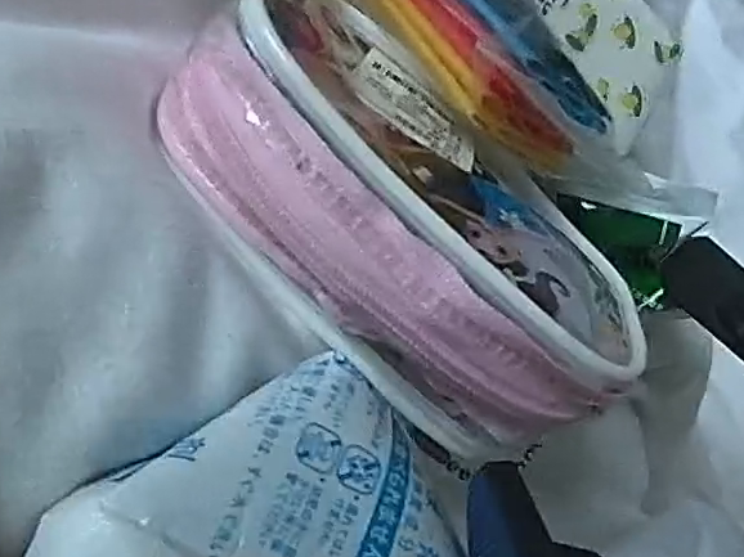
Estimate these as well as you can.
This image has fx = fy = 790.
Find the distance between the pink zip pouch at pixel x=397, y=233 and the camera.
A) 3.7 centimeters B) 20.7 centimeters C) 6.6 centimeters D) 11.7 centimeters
D
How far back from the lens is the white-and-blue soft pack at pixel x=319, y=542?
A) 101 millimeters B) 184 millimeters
A
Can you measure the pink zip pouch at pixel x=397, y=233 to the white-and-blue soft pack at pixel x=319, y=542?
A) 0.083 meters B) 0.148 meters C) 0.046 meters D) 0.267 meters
C
